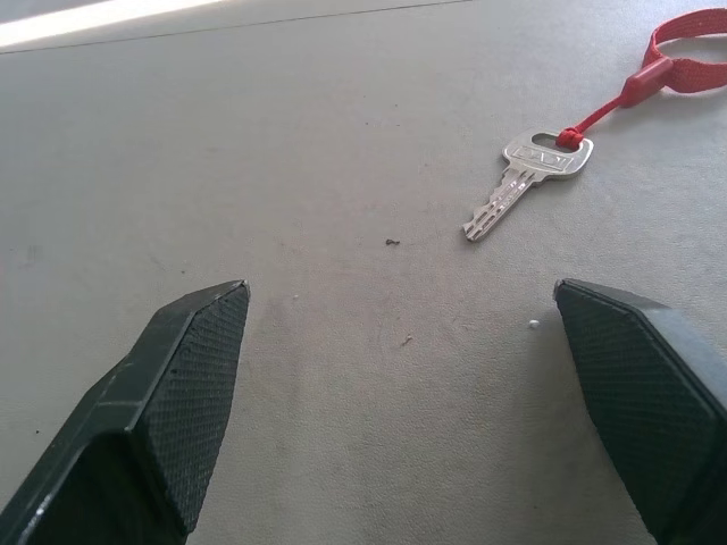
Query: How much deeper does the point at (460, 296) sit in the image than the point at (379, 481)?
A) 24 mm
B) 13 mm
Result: A) 24 mm
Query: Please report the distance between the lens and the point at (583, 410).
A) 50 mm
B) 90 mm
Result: B) 90 mm
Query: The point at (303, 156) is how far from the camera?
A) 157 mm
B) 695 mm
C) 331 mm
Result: A) 157 mm
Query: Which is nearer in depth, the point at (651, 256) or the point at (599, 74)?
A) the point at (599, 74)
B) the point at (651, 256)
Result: B) the point at (651, 256)
